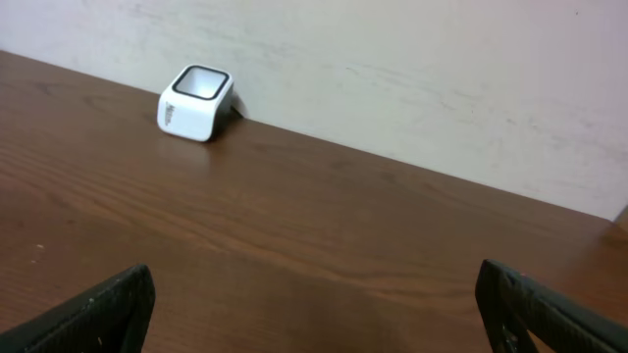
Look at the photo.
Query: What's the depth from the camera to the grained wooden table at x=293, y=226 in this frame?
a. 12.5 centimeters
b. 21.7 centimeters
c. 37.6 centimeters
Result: c. 37.6 centimeters
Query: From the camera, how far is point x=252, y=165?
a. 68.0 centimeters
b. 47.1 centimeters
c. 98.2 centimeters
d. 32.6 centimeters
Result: b. 47.1 centimeters
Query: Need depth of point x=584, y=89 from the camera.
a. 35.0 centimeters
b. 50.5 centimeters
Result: b. 50.5 centimeters
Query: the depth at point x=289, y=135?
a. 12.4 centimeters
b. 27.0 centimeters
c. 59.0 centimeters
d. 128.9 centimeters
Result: c. 59.0 centimeters
